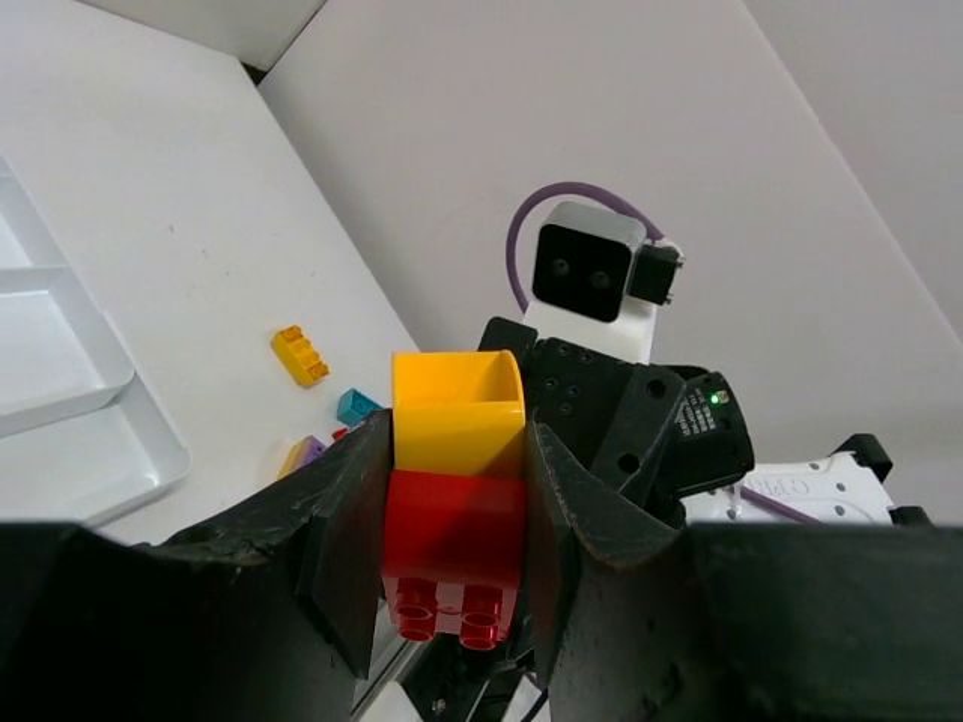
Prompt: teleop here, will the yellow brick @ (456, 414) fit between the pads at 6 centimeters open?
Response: Yes

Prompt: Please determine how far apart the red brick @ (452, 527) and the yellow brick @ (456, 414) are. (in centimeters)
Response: Looks like 2.6 centimeters.

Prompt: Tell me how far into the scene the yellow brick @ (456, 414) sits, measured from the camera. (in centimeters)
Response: Looks like 14.1 centimeters.

